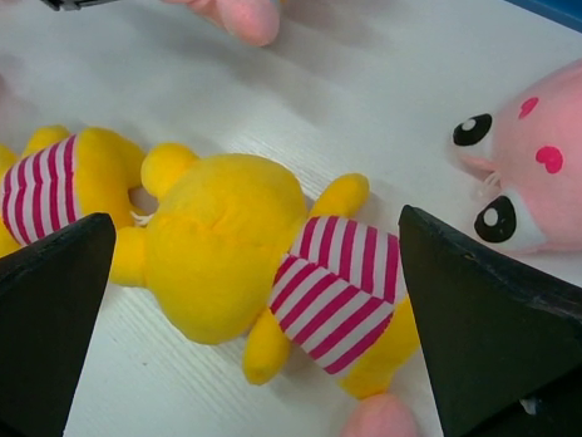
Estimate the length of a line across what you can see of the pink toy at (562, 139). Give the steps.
Physical span ≈ 10.2 cm
Opposite edges: (559, 70), (569, 250)
Span in pixels = √((569 − 559)² + (250 − 70)²) = 180 px
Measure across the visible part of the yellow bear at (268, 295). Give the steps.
Physical span ≈ 12.8 cm
Opposite edges: (255, 384), (287, 170)
Span in pixels = √((287 − 255)² + (384 − 170)²) = 216 px
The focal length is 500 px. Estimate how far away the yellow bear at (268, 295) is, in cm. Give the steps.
Distance = focal length × physical span / span in pixels = 500 × 12.8 / 216 = 29.6 cm
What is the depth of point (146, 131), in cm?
41.3
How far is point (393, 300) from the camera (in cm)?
25.0
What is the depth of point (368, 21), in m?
0.393
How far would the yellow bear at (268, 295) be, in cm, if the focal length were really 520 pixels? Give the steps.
Distance = focal length × physical span / span in pixels = 520 × 12.8 / 216 = 30.8 cm
